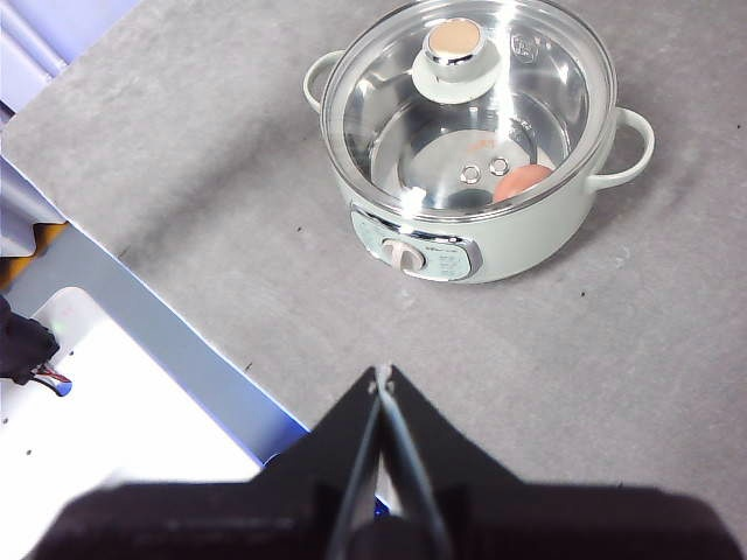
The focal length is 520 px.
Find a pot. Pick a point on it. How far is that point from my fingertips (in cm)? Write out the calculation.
Where the fingertips would meet: pixel (382, 379), depth ≈ 13.4 cm
Pot: pixel (470, 117), depth ≈ 53.9 cm
Ahead = object depth − fingertip depth = 53.9 − 13.4 = 40.5 cm
Right of the fingertips ≈ 9.0 cm
Down from the fingertips ≈ -19.1 cm
Straight-line distance = √(ahead² + right² + down²) = √(40.5² + 9.0² + (-19.1)²) = 45.7 cm
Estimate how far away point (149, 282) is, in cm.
58.1
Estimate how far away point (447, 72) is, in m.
0.388
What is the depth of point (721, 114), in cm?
53.3
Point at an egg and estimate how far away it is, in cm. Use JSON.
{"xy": [525, 175], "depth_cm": 44.2}
